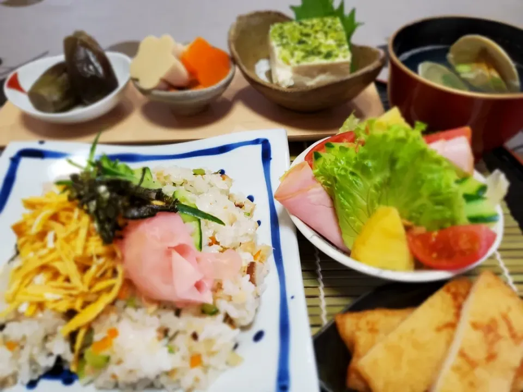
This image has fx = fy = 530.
Q: The brown ceramic bowl near (296, 98) is less than 0.19 m from camera, true?
A: nope
Q: which of the block of tofu near (309, 51) and the cherry tomato wedge near (451, 246) does the camera see from farther away
A: the block of tofu
Q: Now find how far the white oval salad plate near (390, 273) is from the block of tofu near (309, 51). In m, please.
A: about 0.198 m
Q: Tell which is farther away: the white bowl with red pattern near (77, 112) or the white oval salad plate near (390, 273).
A: the white bowl with red pattern
Q: Give me the depth of the spot at pixel (176, 135). In m, please.
A: about 0.404 m
Q: How far are the brown ceramic bowl near (296, 98) and the white bowl with red pattern near (77, 112) from each other (m)?
A: about 0.164 m
